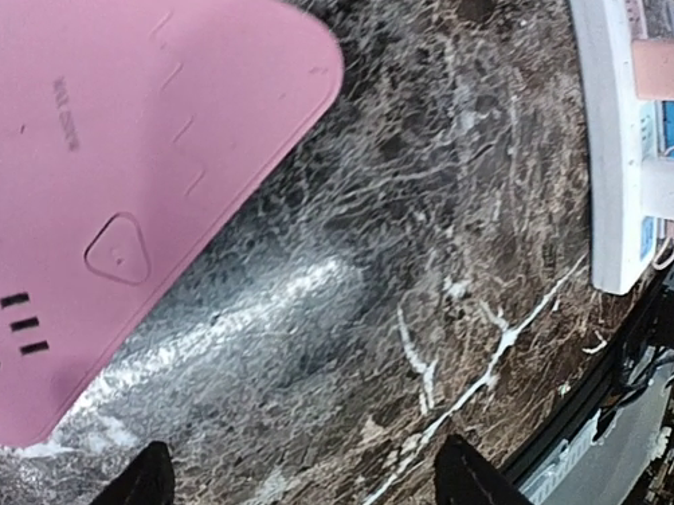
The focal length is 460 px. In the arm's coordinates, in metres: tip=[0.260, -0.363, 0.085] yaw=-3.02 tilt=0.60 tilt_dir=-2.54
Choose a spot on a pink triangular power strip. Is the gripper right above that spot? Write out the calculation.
Pink triangular power strip: pixel (94, 93)
Spot straight below the gripper: (200, 351)
Error right in the image ≈ -0.033 m
Error up in the image ≈ 0.081 m
Image right, in the arm's axes = (cos(yaw), sin(yaw)) = (cos(-3.02), sin(-3.02)) = (-0.993, -0.121)
Image up, in the arm's axes = (-sin(yaw), cos(yaw)) = (0.121, -0.993)
Move = error right × image right + error up × image up = -0.033 × (-0.993, -0.121) + 0.081 × (0.121, -0.993) = (0.043, -0.076) m
Target = tip + move = (0.260, -0.363) + (0.043, -0.076) = (0.303, -0.439) m
Distance to move = √(0.043² + (-0.076)²) = 0.087 m
Lined up (within 0.02 m)? 0.087 ≥ 0.02, so no
